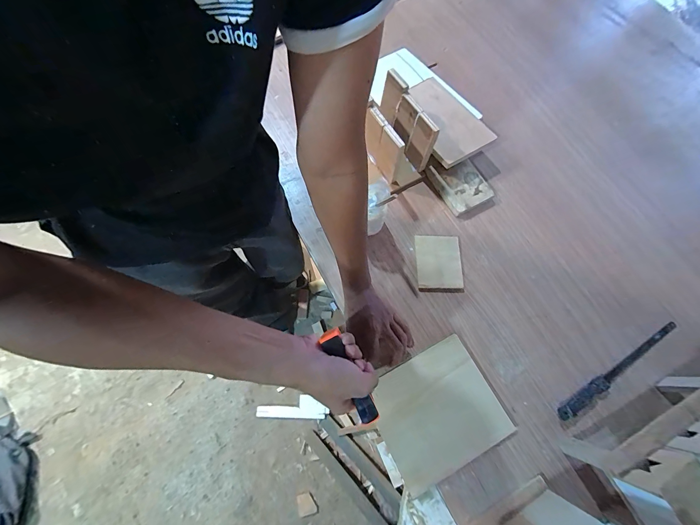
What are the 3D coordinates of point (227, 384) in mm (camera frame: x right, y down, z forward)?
(-488, 485, 1193)

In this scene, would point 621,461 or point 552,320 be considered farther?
point 552,320

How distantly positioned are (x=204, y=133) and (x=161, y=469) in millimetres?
1297

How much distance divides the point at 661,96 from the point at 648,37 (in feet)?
0.623

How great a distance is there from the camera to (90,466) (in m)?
1.085

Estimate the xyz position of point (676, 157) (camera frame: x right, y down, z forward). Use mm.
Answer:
(734, -235, 675)

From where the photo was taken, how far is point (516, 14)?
2.738 ft

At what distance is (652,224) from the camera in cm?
62.2

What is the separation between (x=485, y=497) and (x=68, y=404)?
4.816 ft

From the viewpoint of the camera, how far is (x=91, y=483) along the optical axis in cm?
106.7

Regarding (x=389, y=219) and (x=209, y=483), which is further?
(x=209, y=483)

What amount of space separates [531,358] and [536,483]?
0.625 ft

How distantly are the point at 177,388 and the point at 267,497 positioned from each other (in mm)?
525

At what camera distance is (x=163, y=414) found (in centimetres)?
115.9

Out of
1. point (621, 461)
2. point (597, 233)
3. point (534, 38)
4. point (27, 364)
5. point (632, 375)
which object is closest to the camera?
point (621, 461)

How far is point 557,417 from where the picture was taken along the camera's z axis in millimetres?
505

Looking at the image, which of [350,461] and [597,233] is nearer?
[597,233]

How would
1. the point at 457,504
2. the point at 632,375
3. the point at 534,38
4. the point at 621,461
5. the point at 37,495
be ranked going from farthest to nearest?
1. the point at 37,495
2. the point at 534,38
3. the point at 632,375
4. the point at 457,504
5. the point at 621,461

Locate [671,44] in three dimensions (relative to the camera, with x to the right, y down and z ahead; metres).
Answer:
(0.846, -0.575, 0.790)

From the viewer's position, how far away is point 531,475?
478 mm

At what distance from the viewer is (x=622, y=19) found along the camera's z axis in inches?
31.81

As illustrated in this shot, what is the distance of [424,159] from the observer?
24.30 inches

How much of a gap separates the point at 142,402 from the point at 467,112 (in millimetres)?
1467
